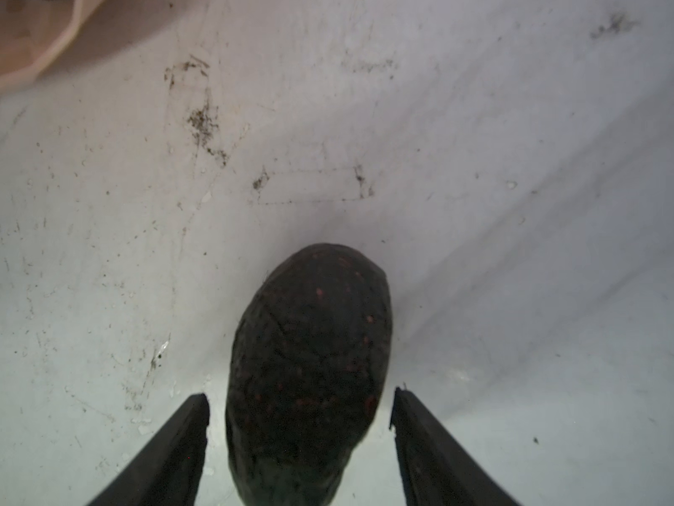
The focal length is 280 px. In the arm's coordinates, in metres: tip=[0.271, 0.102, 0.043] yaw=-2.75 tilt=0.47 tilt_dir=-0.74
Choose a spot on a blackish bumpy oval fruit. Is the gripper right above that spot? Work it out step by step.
Blackish bumpy oval fruit: pixel (315, 329)
Spot straight below the gripper: (299, 410)
Offset right in the image ≈ 0.006 m
Offset up in the image ≈ 0.028 m
Image right, in the arm's axes = (cos(yaw), sin(yaw)) = (cos(-2.75), sin(-2.75)) = (-0.924, -0.382)
Image up, in the arm's axes = (-sin(yaw), cos(yaw)) = (0.382, -0.924)
Move = offset right × image right + offset up × image up = 0.006 × (-0.924, -0.382) + 0.028 × (0.382, -0.924) = (0.005, -0.028) m
Goal = tip + move = (0.271, 0.102) + (0.005, -0.028) = (0.276, 0.074) m
Distance to move = √(0.005² + (-0.028)²) = 0.028 m
Lined up (within 0.02 m)? 0.028 ≥ 0.02, so no
